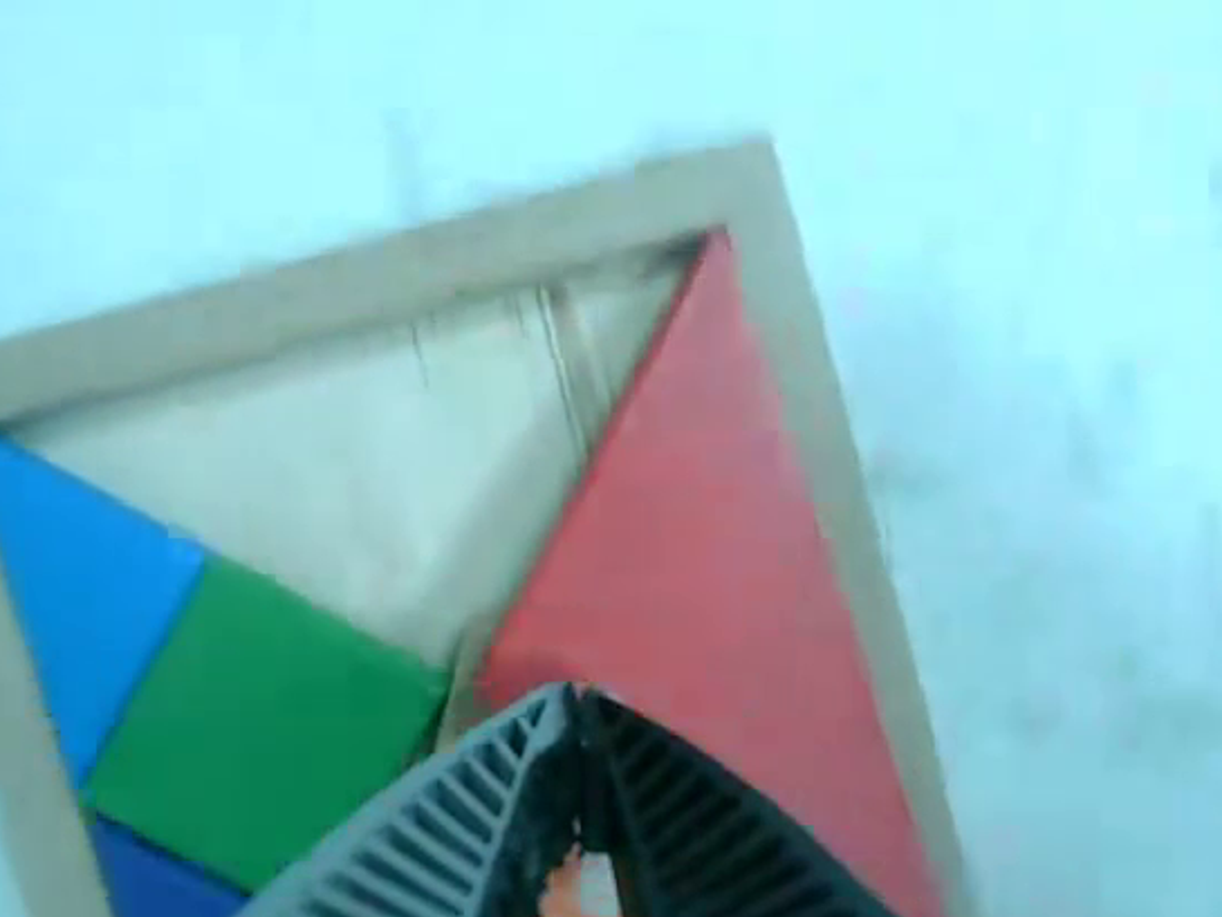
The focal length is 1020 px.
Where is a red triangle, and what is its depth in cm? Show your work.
Location: (682, 593)
Edge pixels: (488, 696), (836, 583)
Span in pixels = sqrt((836 - 488)^2 + (696 - 583)^2) = 366 px
Actual span ≈ 4.9 cm
Depth = focal length * actual span / span in pixels = 1020 * 4.9 / 366 = 13.7 cm
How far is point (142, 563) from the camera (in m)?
0.13
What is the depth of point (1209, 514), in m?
0.14
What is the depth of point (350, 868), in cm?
9.6
